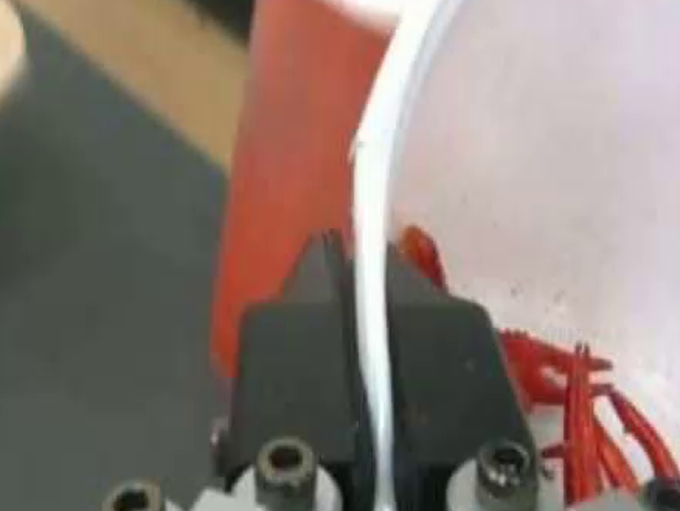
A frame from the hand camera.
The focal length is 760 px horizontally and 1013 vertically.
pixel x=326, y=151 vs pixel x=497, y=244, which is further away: pixel x=326, y=151
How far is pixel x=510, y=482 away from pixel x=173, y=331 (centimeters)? 34.3 cm
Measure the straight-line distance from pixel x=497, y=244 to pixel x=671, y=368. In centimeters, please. 6.1 cm
